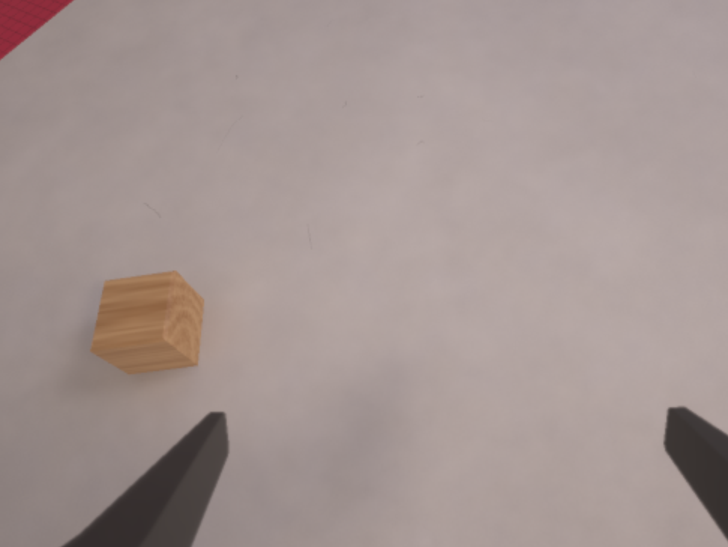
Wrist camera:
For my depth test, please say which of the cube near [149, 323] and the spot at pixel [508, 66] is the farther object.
The spot at pixel [508, 66].

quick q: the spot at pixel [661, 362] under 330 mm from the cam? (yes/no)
Yes.

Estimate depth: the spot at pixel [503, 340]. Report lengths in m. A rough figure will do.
Approximately 0.23 m.

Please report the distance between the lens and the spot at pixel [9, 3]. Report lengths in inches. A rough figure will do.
Approximately 65 in.

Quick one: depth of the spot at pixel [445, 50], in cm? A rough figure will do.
Approximately 31 cm.

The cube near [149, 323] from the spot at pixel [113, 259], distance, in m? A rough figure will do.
Approximately 0.08 m.

